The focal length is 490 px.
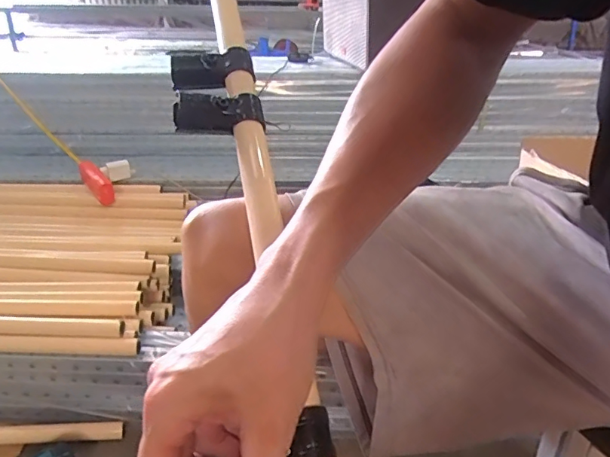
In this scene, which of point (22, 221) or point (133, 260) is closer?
point (133, 260)

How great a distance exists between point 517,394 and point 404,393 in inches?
3.22

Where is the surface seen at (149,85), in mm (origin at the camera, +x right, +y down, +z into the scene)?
(-421, -388, 1309)

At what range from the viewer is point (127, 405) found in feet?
2.70

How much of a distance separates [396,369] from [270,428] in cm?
17.9

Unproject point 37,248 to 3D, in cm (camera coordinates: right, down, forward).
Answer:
(-57.2, 4.3, 103.1)

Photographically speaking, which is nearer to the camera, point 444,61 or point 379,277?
point 444,61

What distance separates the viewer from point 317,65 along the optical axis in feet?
4.72

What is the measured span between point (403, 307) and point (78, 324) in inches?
24.09

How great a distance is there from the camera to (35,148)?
4.473ft

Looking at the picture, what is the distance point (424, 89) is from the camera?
0.32 meters

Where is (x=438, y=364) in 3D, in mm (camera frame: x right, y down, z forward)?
(100, 103, 378)

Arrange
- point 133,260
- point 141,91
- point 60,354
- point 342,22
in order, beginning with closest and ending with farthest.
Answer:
point 60,354 < point 133,260 < point 141,91 < point 342,22

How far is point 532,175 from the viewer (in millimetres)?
468

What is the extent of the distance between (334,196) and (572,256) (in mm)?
184

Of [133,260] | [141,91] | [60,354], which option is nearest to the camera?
[60,354]

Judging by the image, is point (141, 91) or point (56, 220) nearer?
point (56, 220)

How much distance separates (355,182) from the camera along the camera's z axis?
282 mm

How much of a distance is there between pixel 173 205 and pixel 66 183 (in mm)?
304

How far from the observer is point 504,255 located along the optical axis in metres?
0.36

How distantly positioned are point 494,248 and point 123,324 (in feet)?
2.01

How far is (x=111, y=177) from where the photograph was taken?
125.2 centimetres

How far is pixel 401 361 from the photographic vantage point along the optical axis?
0.39m
